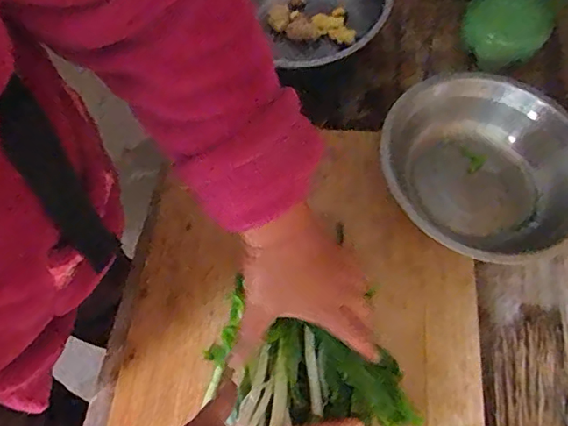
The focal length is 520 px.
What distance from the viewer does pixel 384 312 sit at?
52.3 centimetres

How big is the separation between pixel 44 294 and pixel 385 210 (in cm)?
35.5

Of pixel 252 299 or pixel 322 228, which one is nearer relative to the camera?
pixel 252 299

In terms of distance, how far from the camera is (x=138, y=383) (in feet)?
1.680

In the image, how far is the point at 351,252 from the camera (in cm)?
51.5

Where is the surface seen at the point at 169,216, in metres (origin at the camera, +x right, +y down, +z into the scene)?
(-0.127, 0.003, 0.580)

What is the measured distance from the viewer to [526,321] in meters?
0.513

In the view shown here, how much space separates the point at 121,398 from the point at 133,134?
0.986ft

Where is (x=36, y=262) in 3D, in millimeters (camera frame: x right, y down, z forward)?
(-154, 31, 325)

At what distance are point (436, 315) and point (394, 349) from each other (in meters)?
0.055

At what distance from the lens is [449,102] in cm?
58.3

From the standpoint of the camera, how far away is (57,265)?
1.117 ft

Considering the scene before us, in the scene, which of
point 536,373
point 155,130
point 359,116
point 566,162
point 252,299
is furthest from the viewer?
point 359,116

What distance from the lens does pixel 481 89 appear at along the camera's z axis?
0.585m

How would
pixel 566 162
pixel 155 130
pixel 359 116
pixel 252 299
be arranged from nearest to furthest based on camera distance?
pixel 155 130
pixel 252 299
pixel 566 162
pixel 359 116

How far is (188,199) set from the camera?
1.893 feet

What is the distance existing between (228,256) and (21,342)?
0.758 feet

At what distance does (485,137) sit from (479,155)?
2.3cm

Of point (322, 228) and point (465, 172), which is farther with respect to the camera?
point (465, 172)

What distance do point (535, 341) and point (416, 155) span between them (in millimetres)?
226

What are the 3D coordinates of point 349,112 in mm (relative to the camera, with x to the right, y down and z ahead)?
(87, -134, 689)

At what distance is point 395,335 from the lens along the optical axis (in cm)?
51.1
